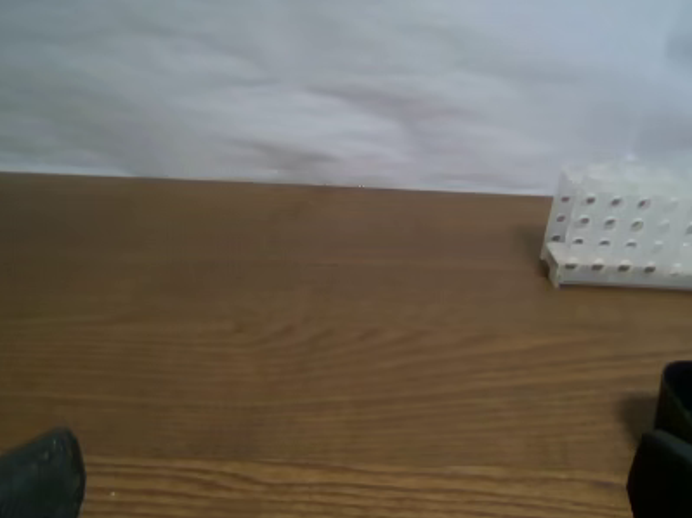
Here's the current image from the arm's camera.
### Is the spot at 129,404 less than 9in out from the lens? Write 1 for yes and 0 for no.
0

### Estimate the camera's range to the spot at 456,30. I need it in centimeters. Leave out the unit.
54.9

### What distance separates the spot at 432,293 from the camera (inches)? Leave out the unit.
17.9

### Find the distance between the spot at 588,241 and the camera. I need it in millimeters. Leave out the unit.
455

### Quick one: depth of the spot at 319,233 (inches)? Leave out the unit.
21.2

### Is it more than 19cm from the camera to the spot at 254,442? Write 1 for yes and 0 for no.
1

